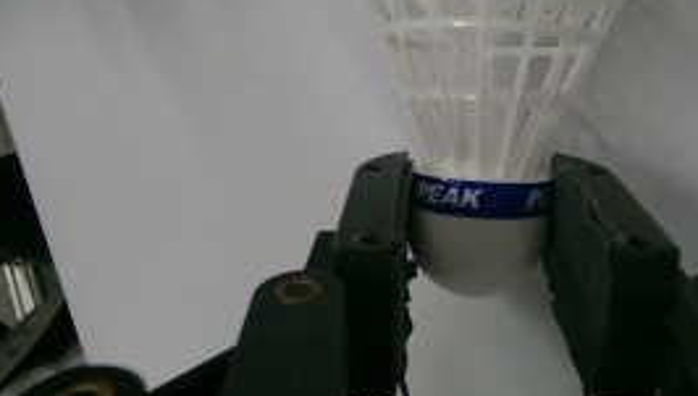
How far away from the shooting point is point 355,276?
72 millimetres

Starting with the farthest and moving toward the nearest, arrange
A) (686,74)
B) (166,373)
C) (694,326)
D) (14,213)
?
(14,213) → (166,373) → (686,74) → (694,326)

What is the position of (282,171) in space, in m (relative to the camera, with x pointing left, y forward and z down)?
(0.018, 0.161, -0.007)

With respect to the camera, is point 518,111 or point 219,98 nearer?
point 518,111

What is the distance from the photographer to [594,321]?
0.07 meters

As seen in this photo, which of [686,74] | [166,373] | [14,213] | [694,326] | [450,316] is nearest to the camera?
[694,326]

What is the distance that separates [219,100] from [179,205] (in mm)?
34

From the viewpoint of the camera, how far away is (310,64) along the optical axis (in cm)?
16.2

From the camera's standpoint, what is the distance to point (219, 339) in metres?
0.16

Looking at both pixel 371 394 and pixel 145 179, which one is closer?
pixel 371 394

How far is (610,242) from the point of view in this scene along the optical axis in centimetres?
6.7

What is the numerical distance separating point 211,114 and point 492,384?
0.375 ft

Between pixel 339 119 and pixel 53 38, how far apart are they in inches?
5.78

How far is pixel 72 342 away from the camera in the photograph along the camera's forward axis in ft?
1.15

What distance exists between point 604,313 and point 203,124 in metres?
0.14

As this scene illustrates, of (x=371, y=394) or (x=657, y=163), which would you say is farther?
(x=657, y=163)

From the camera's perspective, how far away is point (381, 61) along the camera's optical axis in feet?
0.49

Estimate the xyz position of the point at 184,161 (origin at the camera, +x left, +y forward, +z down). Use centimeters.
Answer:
(5.0, 18.3, -1.2)

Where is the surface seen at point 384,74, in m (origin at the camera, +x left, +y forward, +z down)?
(-0.009, 0.147, -0.032)

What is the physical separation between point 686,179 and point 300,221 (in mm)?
93

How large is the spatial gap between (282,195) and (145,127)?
65 mm

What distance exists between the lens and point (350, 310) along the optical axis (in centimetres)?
7.4

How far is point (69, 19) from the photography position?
233mm
